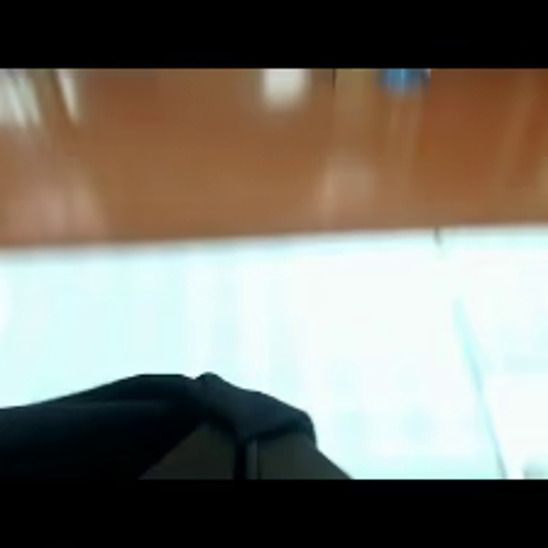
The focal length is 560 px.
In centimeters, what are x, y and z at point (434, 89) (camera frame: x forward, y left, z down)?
(109.0, -38.0, -41.7)

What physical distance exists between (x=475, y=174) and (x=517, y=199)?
0.258ft

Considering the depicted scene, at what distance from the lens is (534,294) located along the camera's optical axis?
2.630ft

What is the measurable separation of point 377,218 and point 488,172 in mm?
220

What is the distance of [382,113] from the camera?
41.41 inches

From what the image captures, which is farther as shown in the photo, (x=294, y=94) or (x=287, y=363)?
(x=294, y=94)

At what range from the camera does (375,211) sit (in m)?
0.91

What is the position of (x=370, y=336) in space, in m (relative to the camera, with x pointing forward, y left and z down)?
(0.769, -0.182, 0.044)

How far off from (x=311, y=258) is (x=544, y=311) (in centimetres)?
33.2

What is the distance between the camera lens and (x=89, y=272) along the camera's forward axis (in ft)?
2.82

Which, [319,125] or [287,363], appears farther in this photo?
[319,125]

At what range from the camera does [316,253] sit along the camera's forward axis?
862 mm

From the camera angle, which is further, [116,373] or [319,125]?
[319,125]

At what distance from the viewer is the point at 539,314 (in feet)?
2.57

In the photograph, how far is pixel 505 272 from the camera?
2.715 feet

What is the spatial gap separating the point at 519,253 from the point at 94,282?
64.4cm

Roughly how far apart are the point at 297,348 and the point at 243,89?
605 millimetres

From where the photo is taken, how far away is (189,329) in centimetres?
78.9

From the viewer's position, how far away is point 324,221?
89.8cm

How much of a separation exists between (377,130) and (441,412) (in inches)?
21.90

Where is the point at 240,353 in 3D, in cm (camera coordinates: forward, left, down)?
(76.2, -0.4, 6.7)
